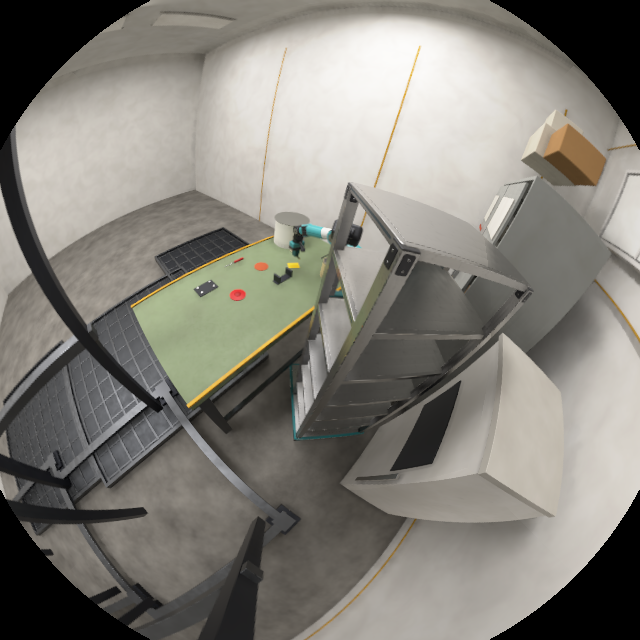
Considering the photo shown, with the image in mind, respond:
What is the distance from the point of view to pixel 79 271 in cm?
203.2

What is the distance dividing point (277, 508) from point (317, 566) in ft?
2.003

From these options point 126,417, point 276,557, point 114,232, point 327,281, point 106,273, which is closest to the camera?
point 327,281

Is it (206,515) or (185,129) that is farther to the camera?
(185,129)

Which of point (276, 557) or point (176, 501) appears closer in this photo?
point (276, 557)

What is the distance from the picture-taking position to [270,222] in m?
3.600

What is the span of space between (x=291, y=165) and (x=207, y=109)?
125.67 inches

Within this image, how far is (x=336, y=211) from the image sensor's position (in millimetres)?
2712

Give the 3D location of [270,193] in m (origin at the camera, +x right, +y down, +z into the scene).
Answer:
(-0.842, -2.152, 3.219)

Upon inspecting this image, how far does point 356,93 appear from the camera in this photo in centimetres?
153.0

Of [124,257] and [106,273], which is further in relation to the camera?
[124,257]

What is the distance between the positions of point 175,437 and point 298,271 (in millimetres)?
1640

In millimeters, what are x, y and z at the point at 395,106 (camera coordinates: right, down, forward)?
(811, -2293, 1434)

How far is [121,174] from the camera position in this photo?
8.729 ft

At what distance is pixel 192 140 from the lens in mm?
3533

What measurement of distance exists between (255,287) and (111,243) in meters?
4.009

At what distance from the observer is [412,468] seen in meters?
0.709

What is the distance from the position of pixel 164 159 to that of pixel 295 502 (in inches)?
265.69

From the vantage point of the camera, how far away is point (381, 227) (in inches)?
14.81

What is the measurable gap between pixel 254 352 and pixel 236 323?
0.713ft

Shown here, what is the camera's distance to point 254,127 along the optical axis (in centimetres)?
255.8

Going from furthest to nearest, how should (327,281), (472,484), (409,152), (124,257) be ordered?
(124,257)
(409,152)
(327,281)
(472,484)

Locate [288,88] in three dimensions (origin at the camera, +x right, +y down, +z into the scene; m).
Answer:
(-0.453, -3.332, 1.837)
